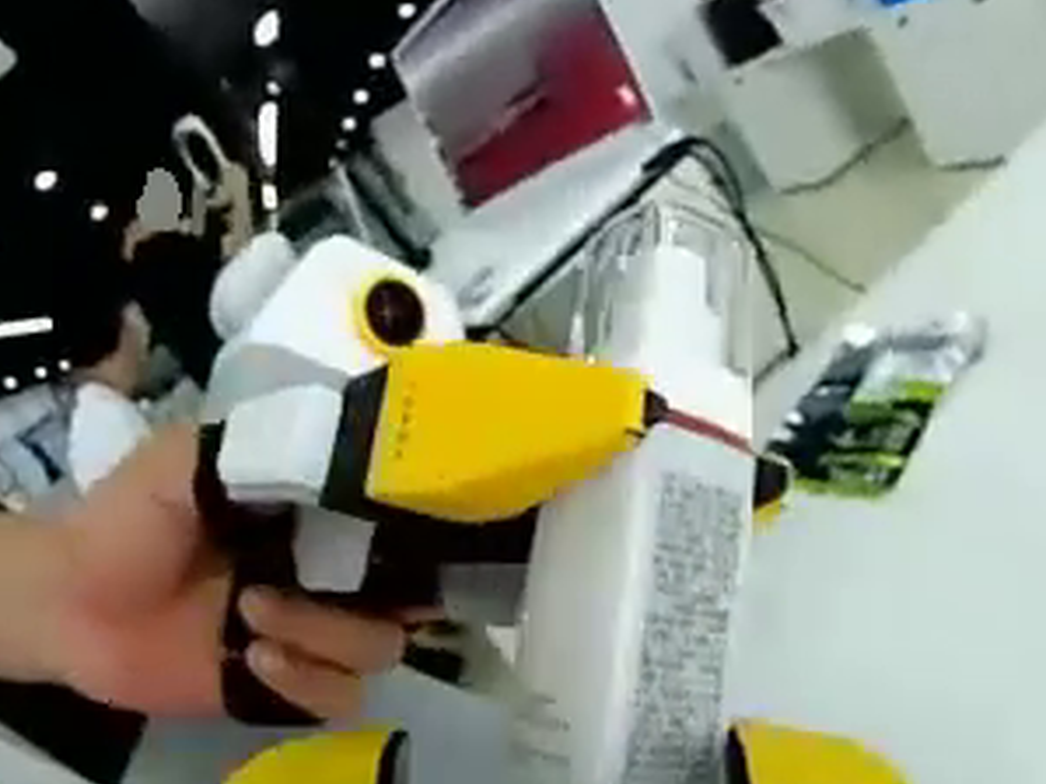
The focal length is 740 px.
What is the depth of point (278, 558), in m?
0.19
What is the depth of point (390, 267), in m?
0.22
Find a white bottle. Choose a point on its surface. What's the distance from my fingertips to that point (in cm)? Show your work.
Where the fingertips would meet: pixel (624, 711), depth ~ 12.8 cm
White bottle: pixel (638, 554), depth ~ 10.0 cm
Forward = object depth - fingertip depth = 10.0 - 12.8 = -2.8 cm
Right of the fingertips ~ -0.1 cm
Down from the fingertips ~ -3.6 cm
Straight-line distance = sqrt(forward**2 + right**2 + down**2) = sqrt((-2.8)**2 + (-0.1)**2 + (-3.6)**2) = 4.6 cm
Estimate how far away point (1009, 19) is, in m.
1.99
